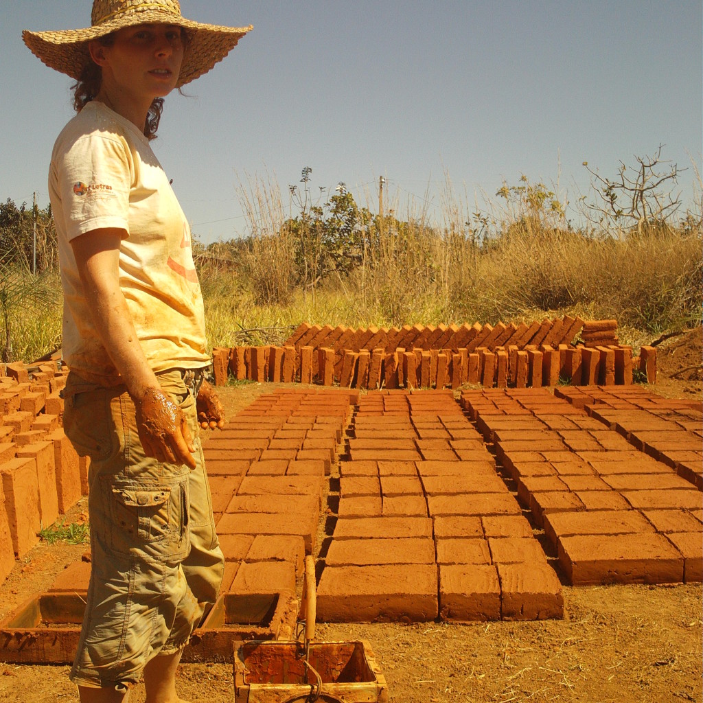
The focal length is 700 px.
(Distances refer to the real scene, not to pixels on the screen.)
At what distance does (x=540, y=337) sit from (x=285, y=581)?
567 centimetres

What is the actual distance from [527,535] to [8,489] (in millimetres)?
2382

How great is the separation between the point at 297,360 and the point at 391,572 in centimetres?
484

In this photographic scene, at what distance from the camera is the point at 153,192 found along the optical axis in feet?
5.97

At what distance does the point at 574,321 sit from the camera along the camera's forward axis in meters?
7.76

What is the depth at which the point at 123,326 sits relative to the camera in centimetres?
165

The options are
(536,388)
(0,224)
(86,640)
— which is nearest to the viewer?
(86,640)

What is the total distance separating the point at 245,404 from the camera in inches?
264

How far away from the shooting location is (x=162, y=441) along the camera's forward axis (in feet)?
5.39

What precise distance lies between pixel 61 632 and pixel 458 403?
4.59 m

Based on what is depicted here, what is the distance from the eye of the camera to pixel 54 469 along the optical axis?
12.6 feet

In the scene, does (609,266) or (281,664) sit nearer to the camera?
(281,664)

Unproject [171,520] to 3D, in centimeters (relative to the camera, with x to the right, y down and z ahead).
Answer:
(-46, 43, 179)

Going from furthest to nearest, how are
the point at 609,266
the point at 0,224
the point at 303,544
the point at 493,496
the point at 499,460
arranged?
1. the point at 0,224
2. the point at 609,266
3. the point at 499,460
4. the point at 493,496
5. the point at 303,544

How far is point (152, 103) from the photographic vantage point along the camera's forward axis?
2.10 m

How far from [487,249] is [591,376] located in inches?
236

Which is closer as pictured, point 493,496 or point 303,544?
point 303,544

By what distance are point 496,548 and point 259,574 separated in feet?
3.40

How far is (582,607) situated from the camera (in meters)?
2.80

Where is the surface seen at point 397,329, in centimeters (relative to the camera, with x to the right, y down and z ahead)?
(54, -25, 813)

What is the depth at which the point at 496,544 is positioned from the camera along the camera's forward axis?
314 centimetres

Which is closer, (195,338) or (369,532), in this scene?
(195,338)

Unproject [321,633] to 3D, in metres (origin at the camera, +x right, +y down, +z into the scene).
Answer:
(-0.11, 1.07, 2.67)
